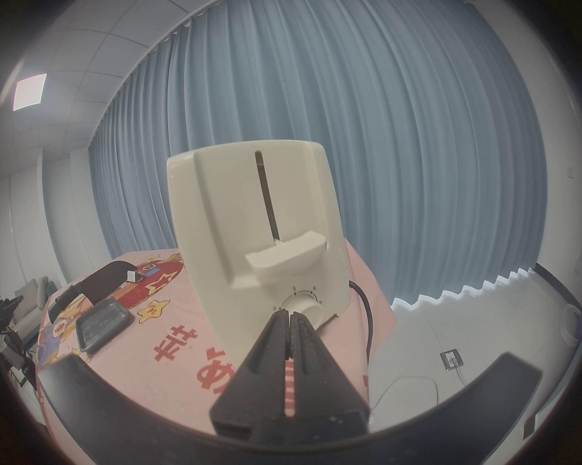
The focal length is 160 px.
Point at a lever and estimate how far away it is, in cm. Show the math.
Position in the image: (286, 254)
Opposite edges: (253, 270), (326, 240)
Size in pixels = √((326 - 253)² + (270 - 240)²) = 79 px
Actual size ≈ 4.5 cm
Depth = focal length · actual size / size in pixels = 160 · 4.5 / 79 = 9.1 cm
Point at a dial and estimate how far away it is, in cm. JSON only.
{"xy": [301, 302], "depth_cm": 10.1}
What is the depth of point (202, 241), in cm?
7.6
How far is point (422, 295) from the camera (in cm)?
86.4
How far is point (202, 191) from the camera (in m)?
0.074
